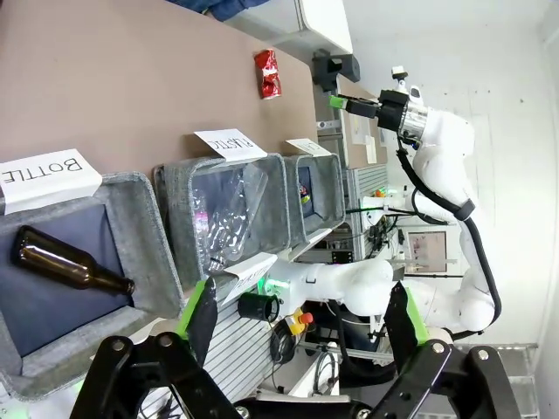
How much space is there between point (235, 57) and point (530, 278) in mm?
3581

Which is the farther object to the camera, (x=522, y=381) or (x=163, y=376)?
(x=522, y=381)

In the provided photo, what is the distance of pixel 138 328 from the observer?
1.390 feet

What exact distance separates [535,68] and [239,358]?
11.518ft

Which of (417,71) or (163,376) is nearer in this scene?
(163,376)

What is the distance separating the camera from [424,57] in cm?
278.6

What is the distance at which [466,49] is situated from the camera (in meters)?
2.510

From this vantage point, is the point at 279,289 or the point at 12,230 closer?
the point at 12,230

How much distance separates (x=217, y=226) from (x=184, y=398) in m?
0.586

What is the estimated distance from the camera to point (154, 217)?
419 mm

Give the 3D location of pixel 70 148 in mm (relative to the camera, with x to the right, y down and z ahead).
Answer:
(-305, -95, 385)

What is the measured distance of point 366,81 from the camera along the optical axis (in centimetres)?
321.2

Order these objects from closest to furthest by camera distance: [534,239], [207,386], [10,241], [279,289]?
[207,386] < [10,241] < [279,289] < [534,239]

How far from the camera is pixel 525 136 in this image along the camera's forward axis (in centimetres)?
242.2

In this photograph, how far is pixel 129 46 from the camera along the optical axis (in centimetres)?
45.9

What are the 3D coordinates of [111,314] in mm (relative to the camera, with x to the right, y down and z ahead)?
(-261, 156, 428)

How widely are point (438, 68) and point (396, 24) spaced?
63.3 cm

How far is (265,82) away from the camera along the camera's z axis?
2.543 ft

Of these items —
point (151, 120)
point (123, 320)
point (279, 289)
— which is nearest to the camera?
point (123, 320)

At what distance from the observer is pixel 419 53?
2805 mm

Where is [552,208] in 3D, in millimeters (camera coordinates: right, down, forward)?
(2790, -60, 2378)

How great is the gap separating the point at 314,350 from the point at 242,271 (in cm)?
83.0

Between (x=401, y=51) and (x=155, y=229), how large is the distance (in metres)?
3.373
